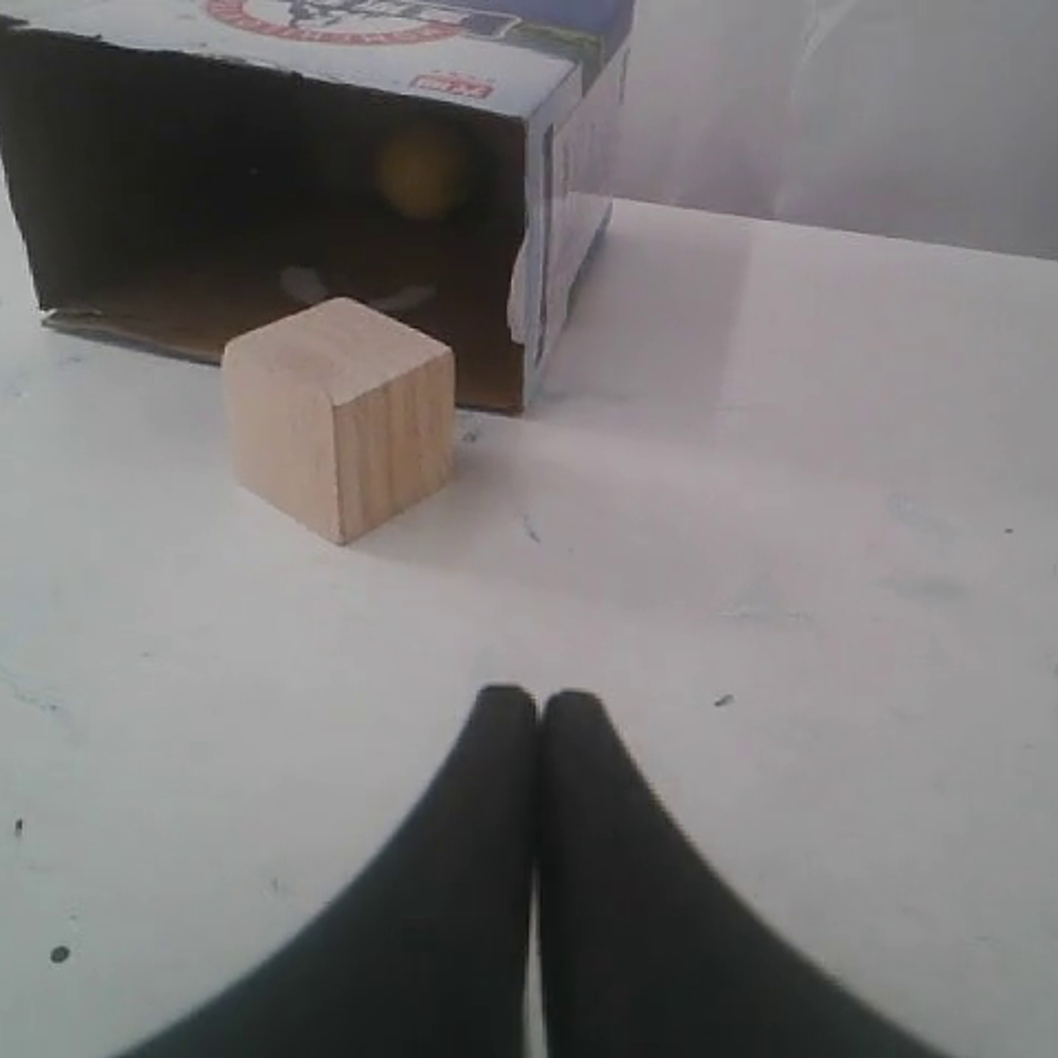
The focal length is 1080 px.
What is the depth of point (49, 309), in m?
0.510
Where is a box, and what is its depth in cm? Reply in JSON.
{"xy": [192, 144], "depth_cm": 57.6}
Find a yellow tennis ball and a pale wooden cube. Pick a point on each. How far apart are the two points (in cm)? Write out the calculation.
Yellow tennis ball: at (426, 159), depth ≈ 61.8 cm
Pale wooden cube: at (338, 395), depth ≈ 36.8 cm
Offset across the image ≈ 15.4 cm
Depth offset = 61.8 - 36.8 = 25.0 cm
Total distance = sqrt(offset across the image^2 + depth offset^2) = sqrt(15.4^2 + 25.0^2) = 29.4 cm
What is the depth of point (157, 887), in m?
0.281
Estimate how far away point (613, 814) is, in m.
0.089
